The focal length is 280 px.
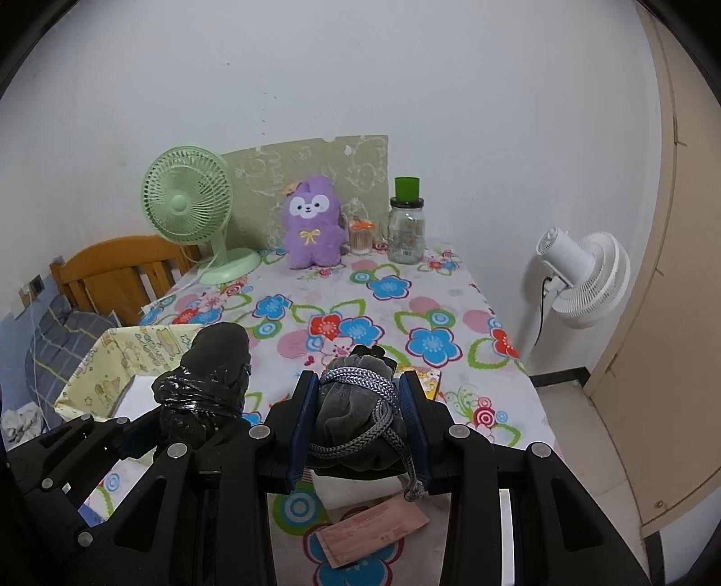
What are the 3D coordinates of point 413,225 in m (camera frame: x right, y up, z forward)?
(0.117, 0.175, 0.556)

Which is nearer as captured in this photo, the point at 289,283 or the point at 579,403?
the point at 289,283

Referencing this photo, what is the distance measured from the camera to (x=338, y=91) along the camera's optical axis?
50.6 centimetres

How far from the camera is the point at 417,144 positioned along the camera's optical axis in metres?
0.581

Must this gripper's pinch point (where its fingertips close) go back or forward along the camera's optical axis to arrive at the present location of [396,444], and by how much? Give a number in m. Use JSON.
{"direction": "back", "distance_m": 0.034}

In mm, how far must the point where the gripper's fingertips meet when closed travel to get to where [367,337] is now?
280

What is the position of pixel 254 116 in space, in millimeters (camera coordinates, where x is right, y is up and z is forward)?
(-256, 478, 532)

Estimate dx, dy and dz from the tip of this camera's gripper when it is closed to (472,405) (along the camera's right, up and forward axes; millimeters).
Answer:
(135, -77, 166)

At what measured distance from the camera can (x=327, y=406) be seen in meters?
0.109

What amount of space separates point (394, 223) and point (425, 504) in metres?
0.514

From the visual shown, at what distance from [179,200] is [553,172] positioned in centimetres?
93.9

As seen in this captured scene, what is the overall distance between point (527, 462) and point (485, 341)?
35.4 centimetres

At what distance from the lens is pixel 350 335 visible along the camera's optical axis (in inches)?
16.36

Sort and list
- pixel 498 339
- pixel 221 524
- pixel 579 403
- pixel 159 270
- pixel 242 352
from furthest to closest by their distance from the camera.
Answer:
pixel 579 403 > pixel 159 270 > pixel 498 339 > pixel 242 352 > pixel 221 524

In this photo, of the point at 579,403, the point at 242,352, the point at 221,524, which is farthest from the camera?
the point at 579,403

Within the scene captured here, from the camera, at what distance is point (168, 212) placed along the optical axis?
43.6 cm

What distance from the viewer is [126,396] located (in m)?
0.297

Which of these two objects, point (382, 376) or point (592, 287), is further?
point (592, 287)

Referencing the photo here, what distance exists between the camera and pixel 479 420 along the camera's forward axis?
0.908 ft

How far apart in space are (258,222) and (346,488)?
26.69 inches

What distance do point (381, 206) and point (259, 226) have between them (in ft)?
1.088

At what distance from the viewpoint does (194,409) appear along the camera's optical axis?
11.4cm

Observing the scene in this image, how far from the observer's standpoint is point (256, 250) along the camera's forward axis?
0.742 meters

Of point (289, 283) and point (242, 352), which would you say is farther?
point (289, 283)

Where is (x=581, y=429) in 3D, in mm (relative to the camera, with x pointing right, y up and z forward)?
(1031, -556, 875)

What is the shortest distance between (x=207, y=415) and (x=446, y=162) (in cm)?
70.9

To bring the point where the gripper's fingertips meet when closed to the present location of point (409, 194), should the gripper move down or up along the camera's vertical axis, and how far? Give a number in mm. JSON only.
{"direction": "up", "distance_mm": 270}
